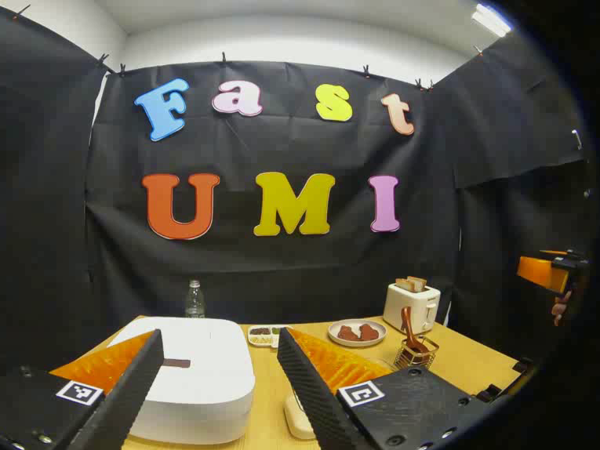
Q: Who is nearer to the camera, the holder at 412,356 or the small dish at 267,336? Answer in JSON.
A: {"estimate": "holder"}
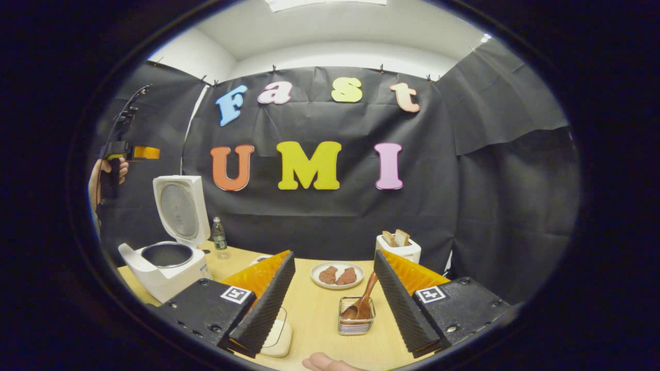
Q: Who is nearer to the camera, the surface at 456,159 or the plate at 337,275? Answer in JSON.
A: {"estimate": "plate at 337,275"}
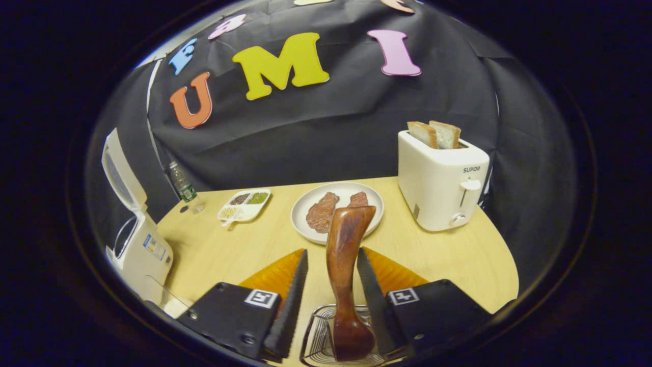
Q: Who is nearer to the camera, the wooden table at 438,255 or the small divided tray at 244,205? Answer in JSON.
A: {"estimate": "wooden table"}
